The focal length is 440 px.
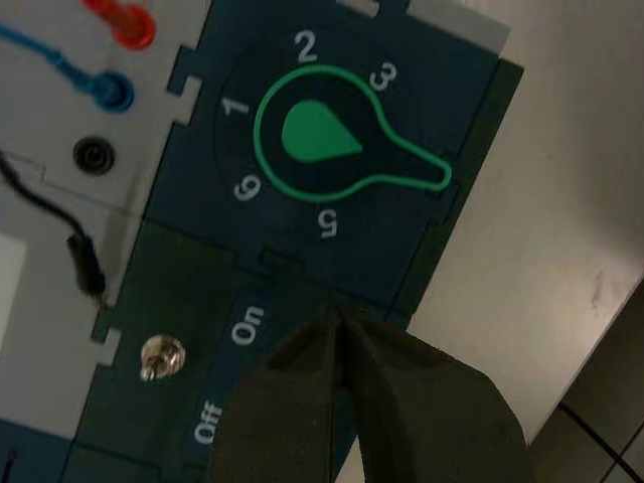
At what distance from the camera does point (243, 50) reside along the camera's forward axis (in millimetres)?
149

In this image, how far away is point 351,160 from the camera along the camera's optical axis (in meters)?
0.141

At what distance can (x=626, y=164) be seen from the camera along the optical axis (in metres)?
0.256

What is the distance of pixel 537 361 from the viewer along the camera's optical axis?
11.00 inches

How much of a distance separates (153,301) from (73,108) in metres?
0.075

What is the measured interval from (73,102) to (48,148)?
0.062 ft

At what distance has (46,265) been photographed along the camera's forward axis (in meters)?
0.160

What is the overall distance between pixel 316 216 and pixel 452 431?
103 millimetres

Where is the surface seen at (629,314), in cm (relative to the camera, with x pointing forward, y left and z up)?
(40.3, -28.1, -6.7)

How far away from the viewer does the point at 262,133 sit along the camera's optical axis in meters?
0.136

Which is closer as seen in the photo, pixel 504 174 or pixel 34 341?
pixel 34 341

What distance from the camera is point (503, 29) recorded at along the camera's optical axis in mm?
154

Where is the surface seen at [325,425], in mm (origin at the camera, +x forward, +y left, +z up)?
(71, -1, -30)

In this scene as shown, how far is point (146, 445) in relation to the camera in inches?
7.01

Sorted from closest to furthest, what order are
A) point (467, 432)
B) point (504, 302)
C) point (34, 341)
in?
point (467, 432)
point (34, 341)
point (504, 302)

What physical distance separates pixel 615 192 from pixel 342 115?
0.206m

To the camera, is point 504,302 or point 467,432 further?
point 504,302

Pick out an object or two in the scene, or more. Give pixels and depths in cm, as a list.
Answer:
- knob (318, 134): 13.6 cm
